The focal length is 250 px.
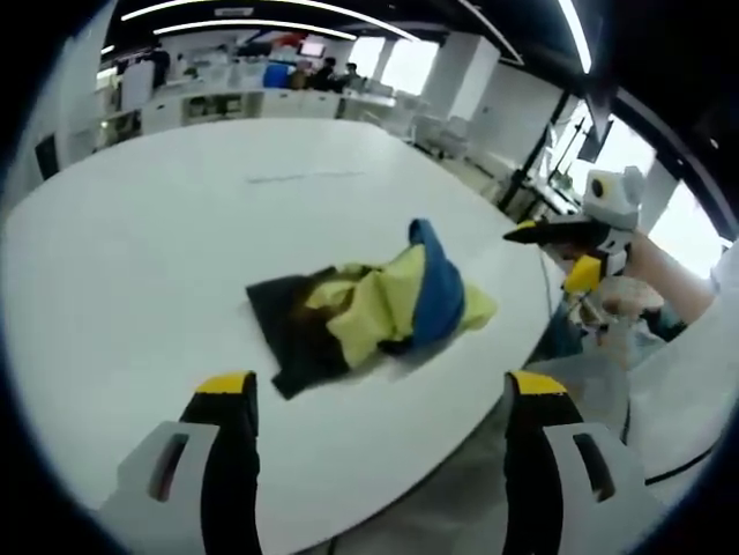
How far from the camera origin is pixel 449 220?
579 millimetres

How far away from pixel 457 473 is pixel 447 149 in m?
3.707

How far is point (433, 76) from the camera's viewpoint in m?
3.330

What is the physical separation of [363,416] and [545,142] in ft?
3.648

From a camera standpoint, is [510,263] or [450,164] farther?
[450,164]

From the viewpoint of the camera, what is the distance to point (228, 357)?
0.211m

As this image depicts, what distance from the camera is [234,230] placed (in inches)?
13.32

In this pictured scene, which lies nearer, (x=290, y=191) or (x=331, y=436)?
(x=331, y=436)

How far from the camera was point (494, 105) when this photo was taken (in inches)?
148.50

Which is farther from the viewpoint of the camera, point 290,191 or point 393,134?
point 393,134

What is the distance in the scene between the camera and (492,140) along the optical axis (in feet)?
13.539

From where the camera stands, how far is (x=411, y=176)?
0.719m

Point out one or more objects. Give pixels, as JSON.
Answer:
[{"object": "white counter", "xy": [150, 266]}]

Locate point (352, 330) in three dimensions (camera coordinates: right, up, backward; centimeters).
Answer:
(-2.6, -5.7, -23.4)

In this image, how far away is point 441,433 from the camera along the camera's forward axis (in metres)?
0.224

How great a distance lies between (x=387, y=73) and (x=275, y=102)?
5.618 m

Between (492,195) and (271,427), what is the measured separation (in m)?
2.749

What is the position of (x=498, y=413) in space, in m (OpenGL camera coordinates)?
(0.170, -0.203, -0.278)
